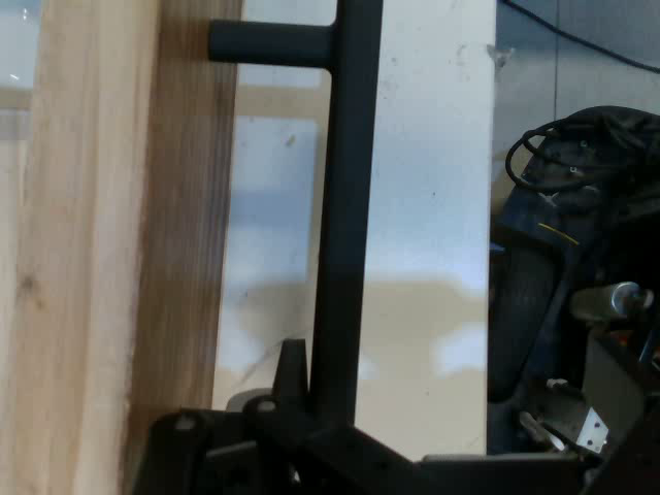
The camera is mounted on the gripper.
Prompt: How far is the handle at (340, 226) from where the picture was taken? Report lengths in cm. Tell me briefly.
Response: Roughly 17.8cm from the viewpoint.

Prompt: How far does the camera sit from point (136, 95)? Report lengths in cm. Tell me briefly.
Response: Roughly 15.8cm from the viewpoint.

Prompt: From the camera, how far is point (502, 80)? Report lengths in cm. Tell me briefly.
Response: Roughly 82.3cm from the viewpoint.

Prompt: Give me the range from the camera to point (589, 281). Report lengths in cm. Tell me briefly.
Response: It's roughly 65.9cm from the lens.

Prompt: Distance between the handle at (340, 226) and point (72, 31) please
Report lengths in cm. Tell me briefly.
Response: About 8.6cm apart.

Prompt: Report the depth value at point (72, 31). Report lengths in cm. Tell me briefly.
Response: Estimated at 16.0cm.

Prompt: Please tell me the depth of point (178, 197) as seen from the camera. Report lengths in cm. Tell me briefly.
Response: 18.7cm, roughly.

